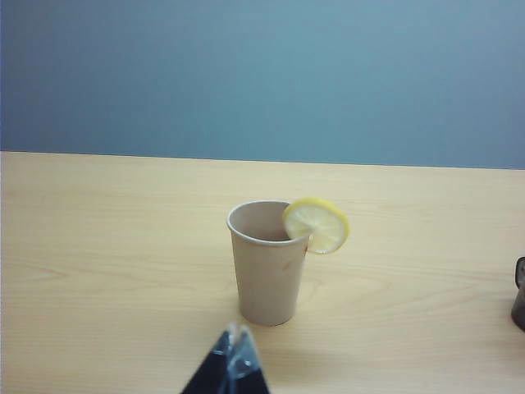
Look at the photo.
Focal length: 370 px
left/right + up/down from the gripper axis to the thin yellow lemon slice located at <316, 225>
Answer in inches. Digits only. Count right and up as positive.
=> 1.7, -3.2
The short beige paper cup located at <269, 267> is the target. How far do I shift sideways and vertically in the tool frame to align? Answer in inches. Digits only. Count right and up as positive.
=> 0.3, -4.3
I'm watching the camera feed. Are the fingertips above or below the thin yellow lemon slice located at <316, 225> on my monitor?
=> below
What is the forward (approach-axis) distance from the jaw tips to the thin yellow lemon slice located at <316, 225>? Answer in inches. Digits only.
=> 7.1
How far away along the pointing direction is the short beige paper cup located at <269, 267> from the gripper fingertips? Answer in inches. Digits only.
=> 6.4
